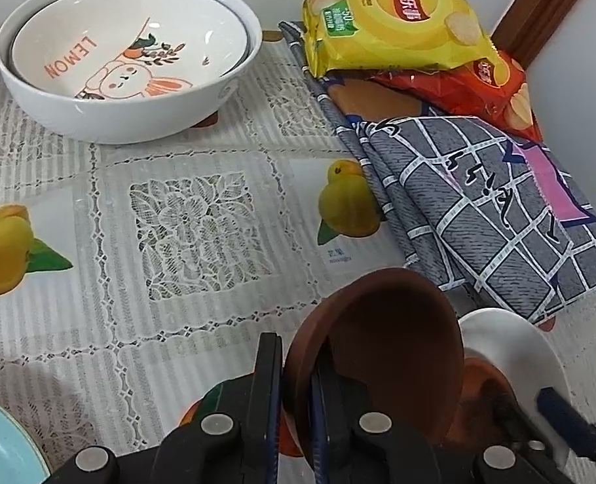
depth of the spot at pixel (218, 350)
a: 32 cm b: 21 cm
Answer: b
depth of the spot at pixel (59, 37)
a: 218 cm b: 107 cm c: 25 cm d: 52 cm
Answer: c
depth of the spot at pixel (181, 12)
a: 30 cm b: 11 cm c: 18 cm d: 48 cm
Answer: a
